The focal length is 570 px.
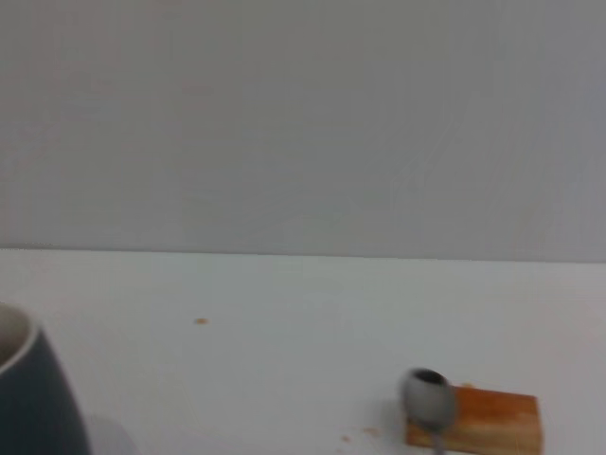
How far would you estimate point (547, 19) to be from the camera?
0.376 meters

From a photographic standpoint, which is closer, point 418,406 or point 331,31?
point 418,406

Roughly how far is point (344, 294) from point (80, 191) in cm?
24.3

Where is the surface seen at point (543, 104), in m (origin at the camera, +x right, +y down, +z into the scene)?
(0.162, -0.086, 0.400)

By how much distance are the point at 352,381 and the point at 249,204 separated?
19.3 cm

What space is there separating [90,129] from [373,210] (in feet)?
0.770

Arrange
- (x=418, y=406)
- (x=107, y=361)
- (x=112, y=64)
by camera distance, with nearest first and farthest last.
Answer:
(x=418, y=406), (x=107, y=361), (x=112, y=64)

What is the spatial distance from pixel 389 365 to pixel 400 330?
4.0 cm

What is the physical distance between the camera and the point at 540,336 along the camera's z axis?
0.362 metres

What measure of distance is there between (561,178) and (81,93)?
1.206 ft

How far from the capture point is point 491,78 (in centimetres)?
39.7

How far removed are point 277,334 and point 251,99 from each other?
0.176m

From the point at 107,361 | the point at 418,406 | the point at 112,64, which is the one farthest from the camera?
the point at 112,64

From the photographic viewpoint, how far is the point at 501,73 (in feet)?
1.293

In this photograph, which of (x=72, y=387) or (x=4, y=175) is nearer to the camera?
(x=72, y=387)

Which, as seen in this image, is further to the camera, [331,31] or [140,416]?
[331,31]

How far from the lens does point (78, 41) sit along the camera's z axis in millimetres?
431

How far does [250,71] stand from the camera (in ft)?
1.375

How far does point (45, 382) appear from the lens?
210 mm

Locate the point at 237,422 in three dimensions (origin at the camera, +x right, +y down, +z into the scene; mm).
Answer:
(-37, 100, 297)

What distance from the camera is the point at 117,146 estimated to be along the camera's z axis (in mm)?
464

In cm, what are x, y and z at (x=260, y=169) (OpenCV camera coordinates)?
(-3.8, -4.7, 45.3)

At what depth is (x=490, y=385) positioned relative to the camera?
31.8 centimetres
